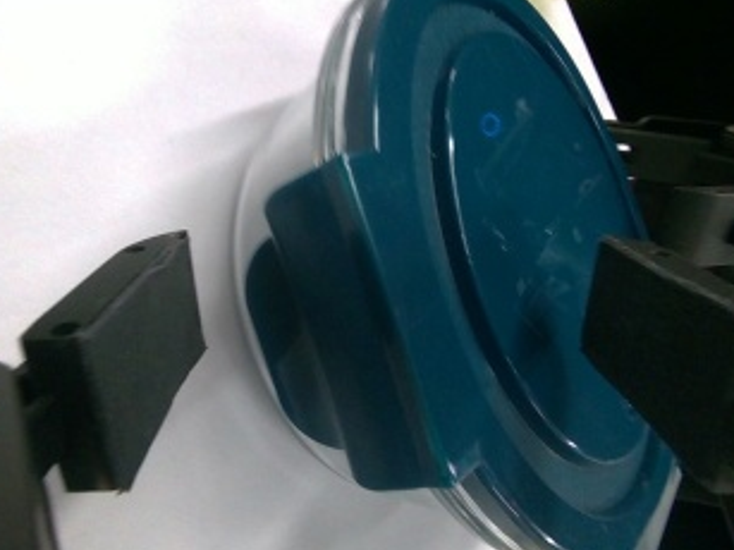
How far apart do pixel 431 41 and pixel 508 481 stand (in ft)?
0.278

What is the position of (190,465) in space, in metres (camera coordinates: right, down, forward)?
(-0.040, 0.043, 0.115)

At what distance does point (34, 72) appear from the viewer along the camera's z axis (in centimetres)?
11.2

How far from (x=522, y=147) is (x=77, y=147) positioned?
0.337 ft

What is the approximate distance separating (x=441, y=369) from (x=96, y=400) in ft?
0.156

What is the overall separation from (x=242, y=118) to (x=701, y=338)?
0.126 m

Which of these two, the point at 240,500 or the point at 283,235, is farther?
the point at 240,500

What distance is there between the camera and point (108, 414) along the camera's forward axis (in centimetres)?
6.6

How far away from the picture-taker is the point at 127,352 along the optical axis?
72 mm

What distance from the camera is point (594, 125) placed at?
164 mm

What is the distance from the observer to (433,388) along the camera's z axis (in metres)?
0.077

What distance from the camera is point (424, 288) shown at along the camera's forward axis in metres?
0.080

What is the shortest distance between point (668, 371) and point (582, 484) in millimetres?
35

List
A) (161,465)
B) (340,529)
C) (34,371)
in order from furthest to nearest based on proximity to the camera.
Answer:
(340,529), (161,465), (34,371)

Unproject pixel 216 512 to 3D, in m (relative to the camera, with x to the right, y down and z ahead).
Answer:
(-0.034, 0.054, 0.117)

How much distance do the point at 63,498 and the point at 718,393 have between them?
113 millimetres

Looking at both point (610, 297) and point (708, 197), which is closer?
point (610, 297)

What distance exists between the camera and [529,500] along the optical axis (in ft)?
0.295

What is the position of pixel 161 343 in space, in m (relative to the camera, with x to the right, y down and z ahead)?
(-0.033, 0.011, 0.083)

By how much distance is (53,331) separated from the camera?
6.3 cm

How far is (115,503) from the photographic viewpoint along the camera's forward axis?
102 millimetres

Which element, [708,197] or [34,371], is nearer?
[34,371]

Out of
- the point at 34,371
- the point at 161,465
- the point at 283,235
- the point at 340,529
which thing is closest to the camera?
the point at 34,371
